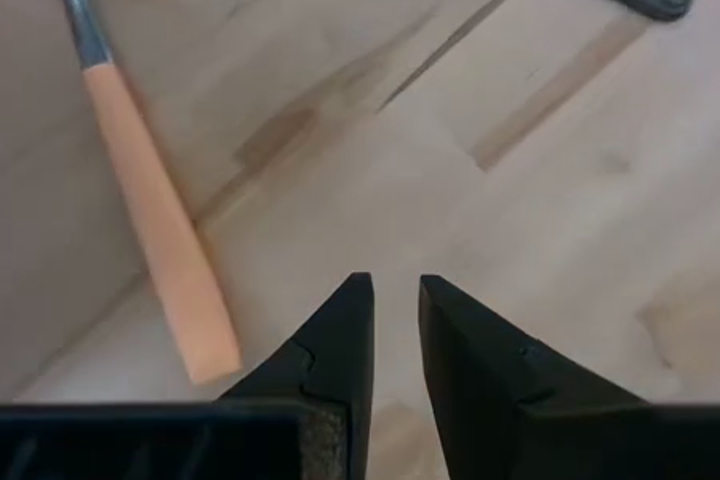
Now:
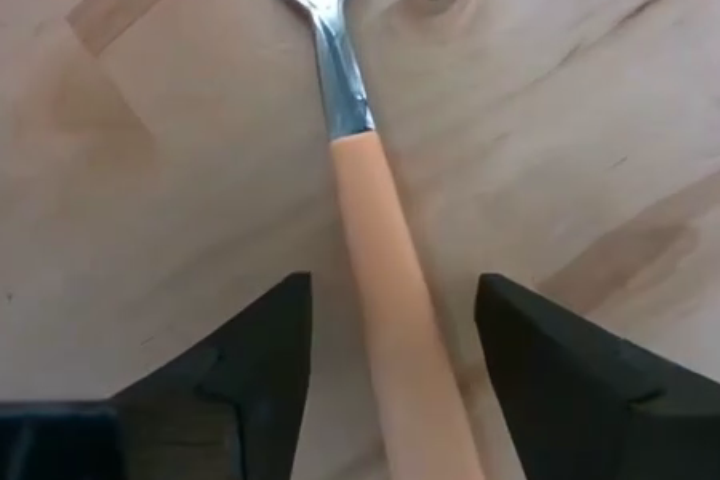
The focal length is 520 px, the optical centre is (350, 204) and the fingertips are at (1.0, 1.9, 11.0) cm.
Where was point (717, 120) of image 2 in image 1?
[324, 47]
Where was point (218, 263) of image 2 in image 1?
[18, 158]
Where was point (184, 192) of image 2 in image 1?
out of view
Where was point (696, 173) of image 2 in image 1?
[316, 78]
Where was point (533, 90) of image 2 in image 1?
[214, 32]
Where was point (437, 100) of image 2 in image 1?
[154, 40]
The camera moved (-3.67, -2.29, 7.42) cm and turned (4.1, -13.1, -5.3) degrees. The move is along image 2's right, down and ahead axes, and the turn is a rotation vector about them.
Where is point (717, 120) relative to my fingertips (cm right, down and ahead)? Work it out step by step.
In image 1: (324, 47)
Lens distortion: small
Corrected for the turn = (324, 47) rotated by (-4.1, 13.1, 5.3) degrees = (456, 88)
Parallax in x = 456 − 717 = -261 px
Pixels from centre = 456 − 350 = 106 px
Depth = (focal length × move right − pixels from centre × move ahead) ÷ parallax = (520 × (-3.67) − 106 × 7.42) ÷ (-261) = (-1908.4 − 786.52) ÷ (-261) = -2694.92 ÷ (-261) = 10.3 cm
Right of the camera = (x − centre x) × depth ÷ focal length = (717 − 350) × 10.3 ÷ 520 = 7.3 cm
Down from the camera = (y − centre y) × depth ÷ focal length = (120 − 204) × 10.3 ÷ 520 = -1.7 cm
Offset = (right, down, depth) − fingertips = (7.3, -1.7, 10.3) − (1.0, 1.9, 11.0) = (6.3, -3.6, -0.7) cm
If I closed now, would that point be between the fingertips? no
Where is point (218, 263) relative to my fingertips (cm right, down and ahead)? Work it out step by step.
In image 1: (18, 158)
Lens distortion: small
Corrected for the turn = (18, 158) rotated by (-4.1, 13.1, 5.3) degrees = (171, 176)
Parallax in y = 176 − 263 = -87 px
Pixels from centre = 176 − 204 = -28 px
Depth = (focal length × move down − pixels from centre × move ahead) ÷ parallax = (520 × (-2.29) − (-28) × 7.42) ÷ (-87) = (-1190.8 − (-207.76)) ÷ (-87) = -983.04 ÷ (-87) = 11.3 cm
Right of the camera = (x − centre x) × depth ÷ focal length = (218 − 350) × 11.3 ÷ 520 = -2.9 cm
Down from the camera = (y − centre y) × depth ÷ focal length = (263 − 204) × 11.3 ÷ 520 = 1.3 cm
Offset = (right, down, depth) − fingertips = (-2.9, 1.3, 11.3) − (1.0, 1.9, 11.0) = (-3.9, -0.6, 0.3) cm
If I closed now, would that point be between the fingertips? maybe
